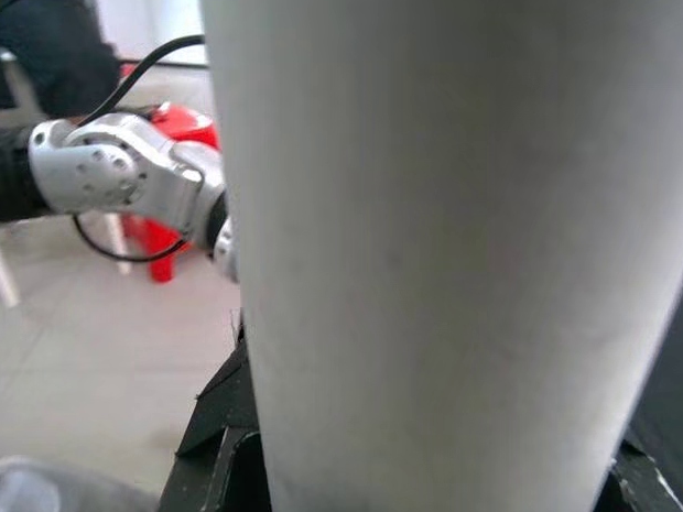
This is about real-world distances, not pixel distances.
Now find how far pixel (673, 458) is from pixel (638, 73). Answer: approximately 387mm
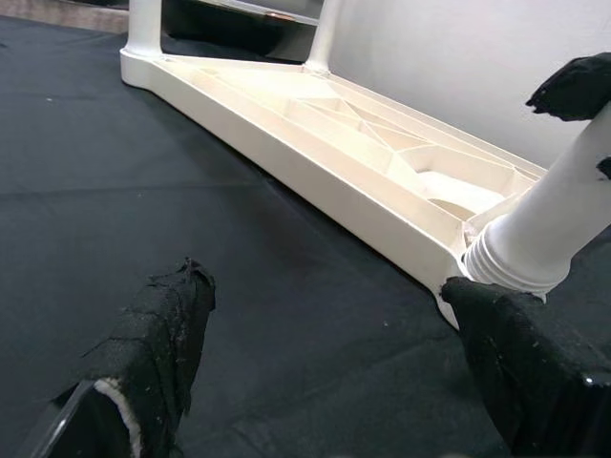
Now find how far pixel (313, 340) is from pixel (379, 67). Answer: approximately 751mm
